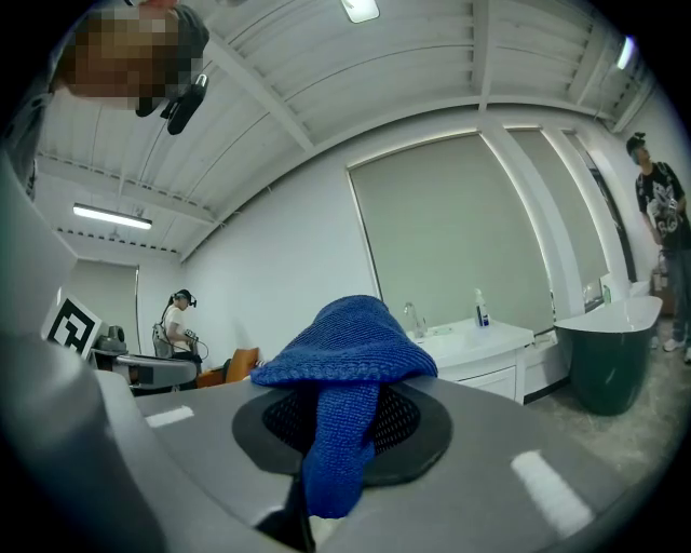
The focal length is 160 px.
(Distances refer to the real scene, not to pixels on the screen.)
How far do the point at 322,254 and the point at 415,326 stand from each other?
971 mm

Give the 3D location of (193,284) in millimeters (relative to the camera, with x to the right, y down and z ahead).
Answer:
(-2976, 86, 2515)

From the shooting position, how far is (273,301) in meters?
1.62

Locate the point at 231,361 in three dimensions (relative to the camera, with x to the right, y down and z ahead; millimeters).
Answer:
(-1307, 930, 1533)

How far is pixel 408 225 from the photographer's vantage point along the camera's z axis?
1.32 metres

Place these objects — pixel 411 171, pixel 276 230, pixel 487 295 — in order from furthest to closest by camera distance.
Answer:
pixel 276 230
pixel 411 171
pixel 487 295

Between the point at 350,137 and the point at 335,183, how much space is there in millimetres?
617

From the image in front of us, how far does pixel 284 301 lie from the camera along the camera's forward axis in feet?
5.14

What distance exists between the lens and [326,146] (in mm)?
1379

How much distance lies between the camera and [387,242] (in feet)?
4.54

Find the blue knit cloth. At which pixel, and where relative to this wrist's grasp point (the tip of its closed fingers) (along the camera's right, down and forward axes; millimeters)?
(346, 336), offset (7, -22, -20)

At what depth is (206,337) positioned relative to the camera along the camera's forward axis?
7.143 feet

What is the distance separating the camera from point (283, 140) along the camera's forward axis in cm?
132.9

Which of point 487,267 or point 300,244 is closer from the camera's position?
point 487,267

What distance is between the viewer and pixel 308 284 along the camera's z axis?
1479 mm

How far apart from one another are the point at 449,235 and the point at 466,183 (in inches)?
22.17

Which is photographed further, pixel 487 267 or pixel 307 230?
pixel 307 230

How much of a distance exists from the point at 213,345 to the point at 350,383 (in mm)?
3084
